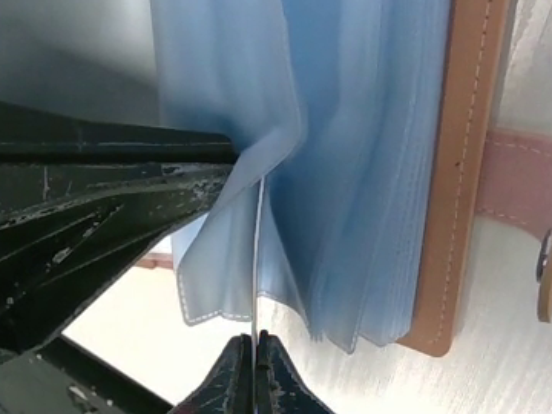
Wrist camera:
The distance from the camera to the point at (385, 101) is 5 inches.
The point at (72, 157) lies at roughly 5 inches from the camera.
Measured from the camera, the point at (89, 151) is 5 inches away.
